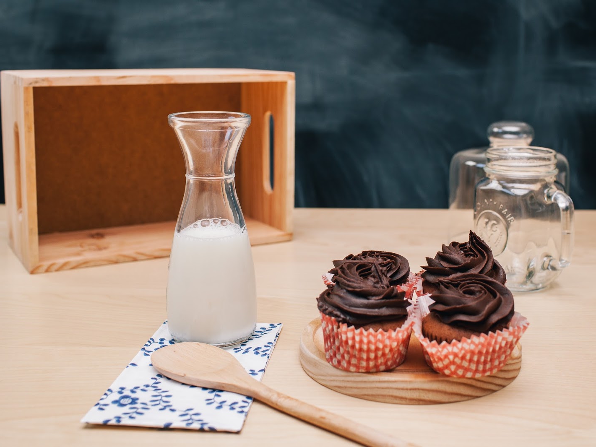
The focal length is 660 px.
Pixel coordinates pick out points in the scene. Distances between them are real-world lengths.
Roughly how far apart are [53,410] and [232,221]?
0.90ft

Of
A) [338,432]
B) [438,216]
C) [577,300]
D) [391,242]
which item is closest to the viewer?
[338,432]

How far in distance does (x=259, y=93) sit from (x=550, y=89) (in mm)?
783

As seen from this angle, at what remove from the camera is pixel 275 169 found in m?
1.33

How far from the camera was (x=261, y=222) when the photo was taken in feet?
4.68

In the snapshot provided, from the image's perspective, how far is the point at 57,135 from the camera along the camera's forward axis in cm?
134

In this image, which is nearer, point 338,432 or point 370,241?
point 338,432

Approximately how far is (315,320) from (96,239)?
0.66 meters

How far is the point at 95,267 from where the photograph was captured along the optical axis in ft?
3.75

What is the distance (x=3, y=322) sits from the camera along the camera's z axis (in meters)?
0.87

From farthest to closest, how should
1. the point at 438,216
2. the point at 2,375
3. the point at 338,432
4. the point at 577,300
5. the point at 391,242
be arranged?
the point at 438,216 → the point at 391,242 → the point at 577,300 → the point at 2,375 → the point at 338,432

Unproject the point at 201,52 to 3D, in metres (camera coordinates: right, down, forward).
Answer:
(-0.24, -0.43, 1.67)

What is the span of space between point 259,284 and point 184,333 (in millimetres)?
292

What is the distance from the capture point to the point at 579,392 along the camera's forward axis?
26.4 inches

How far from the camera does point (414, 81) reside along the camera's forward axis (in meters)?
1.69

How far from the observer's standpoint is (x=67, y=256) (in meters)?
1.15

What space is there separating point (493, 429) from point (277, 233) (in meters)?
0.76

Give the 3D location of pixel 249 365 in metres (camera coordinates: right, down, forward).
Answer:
(-0.05, 0.15, 0.71)

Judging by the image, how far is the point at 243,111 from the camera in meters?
1.49

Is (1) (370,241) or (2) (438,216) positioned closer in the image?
(1) (370,241)

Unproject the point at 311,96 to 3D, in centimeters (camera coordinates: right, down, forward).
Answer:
(3, -33, 171)

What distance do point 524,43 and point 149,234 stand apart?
3.42 feet

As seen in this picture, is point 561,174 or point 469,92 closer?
point 561,174
